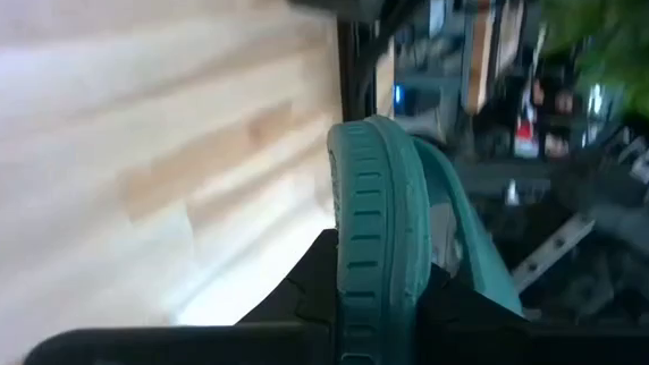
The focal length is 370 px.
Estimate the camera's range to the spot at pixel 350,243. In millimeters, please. Close to 74 mm.
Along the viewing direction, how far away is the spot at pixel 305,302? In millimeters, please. About 64 mm.
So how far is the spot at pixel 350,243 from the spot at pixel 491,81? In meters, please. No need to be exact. Around 1.75 m, point to point.
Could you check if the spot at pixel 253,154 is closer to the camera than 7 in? no
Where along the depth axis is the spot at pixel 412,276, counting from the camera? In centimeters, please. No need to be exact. Somewhere near 7 cm.
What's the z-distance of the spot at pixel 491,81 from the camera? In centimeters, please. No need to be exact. The spot at pixel 491,81 sits about 160 cm away.
